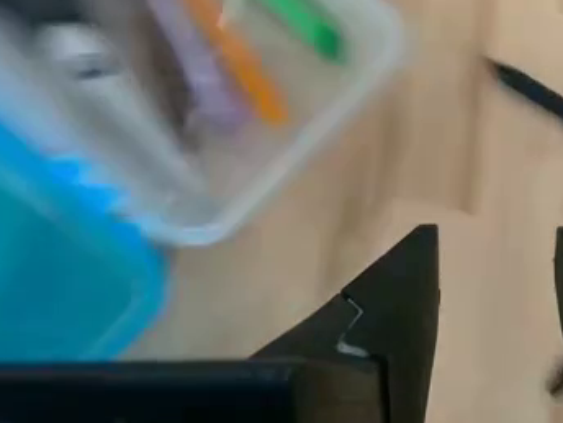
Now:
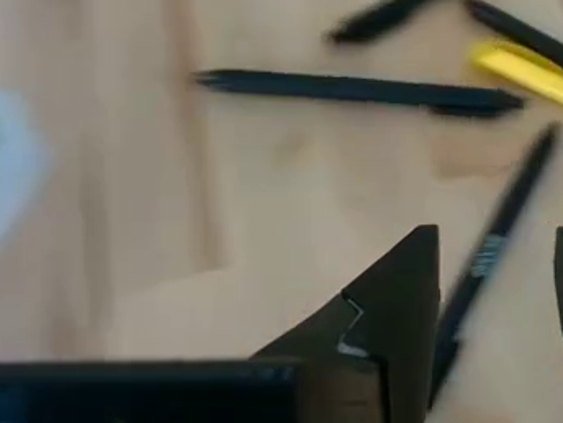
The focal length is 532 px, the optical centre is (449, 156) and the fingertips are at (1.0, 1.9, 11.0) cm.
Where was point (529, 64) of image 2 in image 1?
out of view
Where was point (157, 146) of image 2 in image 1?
[447, 102]
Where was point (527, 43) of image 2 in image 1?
out of view
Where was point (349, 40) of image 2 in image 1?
out of view
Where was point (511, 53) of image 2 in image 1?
out of view
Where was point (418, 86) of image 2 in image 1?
out of view
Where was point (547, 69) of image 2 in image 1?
out of view
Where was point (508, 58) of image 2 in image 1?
out of view
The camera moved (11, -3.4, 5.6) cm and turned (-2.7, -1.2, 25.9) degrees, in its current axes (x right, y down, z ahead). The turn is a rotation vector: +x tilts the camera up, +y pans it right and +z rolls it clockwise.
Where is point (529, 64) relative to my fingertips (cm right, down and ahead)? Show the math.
Match in image 1: out of view, so can't triangulate
Estimated depth ≈ 24.6 cm
Right of the camera = (x − centre x) × depth / focal length = (529 − 449) × 24.6 / 532 = 3.7 cm
Down from the camera = (y − centre y) × depth / focal length = (64 − 156) × 24.6 / 532 = -4.3 cm
Offset = (right, down, depth) − fingertips = (3.7, -4.3, 24.6) − (1.0, 1.9, 11.0) = (2.7, -6.2, 13.6) cm
Would closing now pinch that exact spot? no
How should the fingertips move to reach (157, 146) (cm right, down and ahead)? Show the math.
Match in image 1: (447, 102)
Lens distortion: small
Corrected for the turn = (447, 102) rotated by (2.7, 1.2, -25.9) degrees = (429, 81)
Shift in x = 429 − 157 = 272 px
Pixels from centre = 429 − 449 = -20 px
Depth = (focal length × move right − pixels from centre × move ahead) / shift = (532 × 11 − (-20) × 5.6) / 272 = (5852 − (-112)) / 272 = 5964 / 272 = 21.9 cm
Right of the camera = (x − centre x) × depth / focal length = (157 − 449) × 21.9 / 532 = -12.0 cm
Down from the camera = (y − centre y) × depth / focal length = (146 − 156) × 21.9 / 532 = -0.4 cm
Offset = (right, down, depth) − fingertips = (-12.0, -0.4, 21.9) − (1.0, 1.9, 11.0) = (-13.0, -2.3, 10.9) cm
Would closing now pinch that exact spot? no
